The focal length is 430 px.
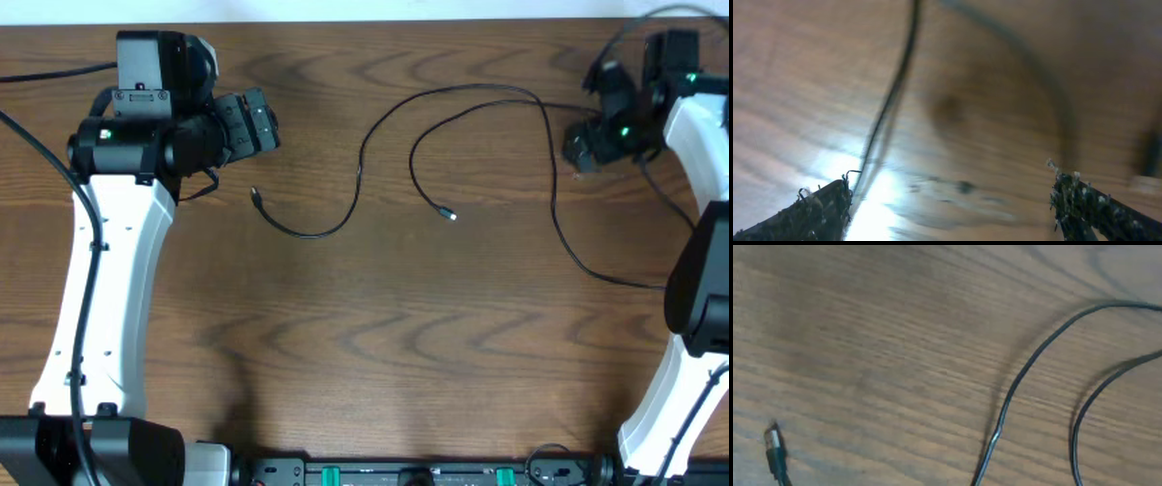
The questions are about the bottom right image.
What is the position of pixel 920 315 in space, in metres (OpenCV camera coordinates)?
(-0.024, -0.041, 0.362)

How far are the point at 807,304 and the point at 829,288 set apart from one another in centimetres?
2.3

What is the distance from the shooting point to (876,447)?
0.33 m

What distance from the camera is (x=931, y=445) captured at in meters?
0.34

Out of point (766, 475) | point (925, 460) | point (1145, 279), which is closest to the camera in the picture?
point (766, 475)

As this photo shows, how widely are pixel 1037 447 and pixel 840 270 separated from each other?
224 millimetres

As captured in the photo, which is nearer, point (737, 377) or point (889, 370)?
point (737, 377)

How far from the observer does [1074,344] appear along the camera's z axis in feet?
1.36

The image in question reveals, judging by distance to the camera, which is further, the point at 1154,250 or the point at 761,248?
the point at 1154,250

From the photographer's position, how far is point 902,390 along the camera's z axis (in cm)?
34.4

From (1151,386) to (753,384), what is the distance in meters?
0.37

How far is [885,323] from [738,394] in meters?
0.12

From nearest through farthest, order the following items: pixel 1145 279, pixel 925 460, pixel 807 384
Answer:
pixel 807 384 → pixel 925 460 → pixel 1145 279

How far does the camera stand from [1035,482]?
0.38 m

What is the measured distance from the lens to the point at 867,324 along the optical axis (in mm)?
343

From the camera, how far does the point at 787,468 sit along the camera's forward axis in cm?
30.0

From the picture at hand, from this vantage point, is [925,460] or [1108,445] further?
[1108,445]

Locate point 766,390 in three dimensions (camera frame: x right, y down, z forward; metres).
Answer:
(-0.133, 0.018, 0.304)

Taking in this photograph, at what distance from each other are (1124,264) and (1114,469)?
20.6 centimetres

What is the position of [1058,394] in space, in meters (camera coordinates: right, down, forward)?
(0.099, 0.027, 0.400)

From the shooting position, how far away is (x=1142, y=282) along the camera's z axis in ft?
1.52

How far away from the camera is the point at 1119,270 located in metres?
0.45

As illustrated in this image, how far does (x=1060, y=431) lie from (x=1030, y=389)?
0.05 m
